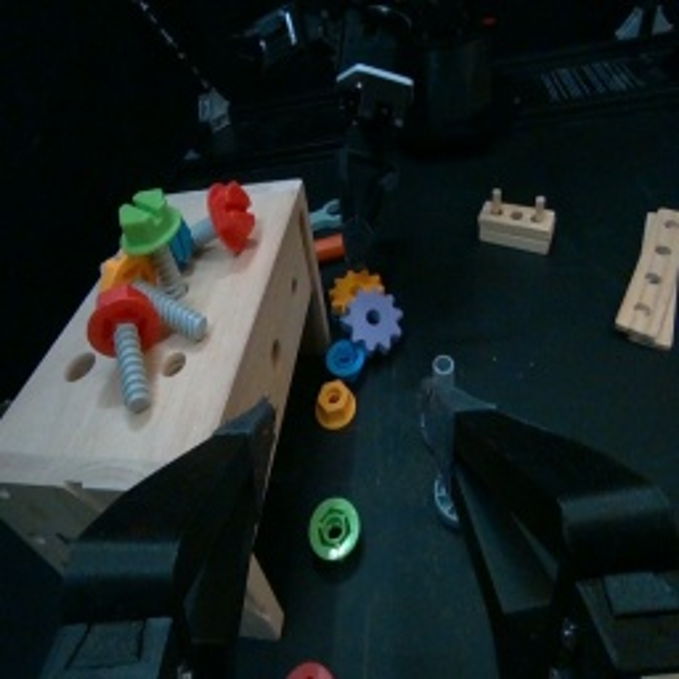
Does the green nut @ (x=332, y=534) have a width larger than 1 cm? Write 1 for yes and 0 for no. 1
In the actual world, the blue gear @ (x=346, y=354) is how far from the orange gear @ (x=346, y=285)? 6.6 cm.
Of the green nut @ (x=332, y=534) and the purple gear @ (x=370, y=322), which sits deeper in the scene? The purple gear.
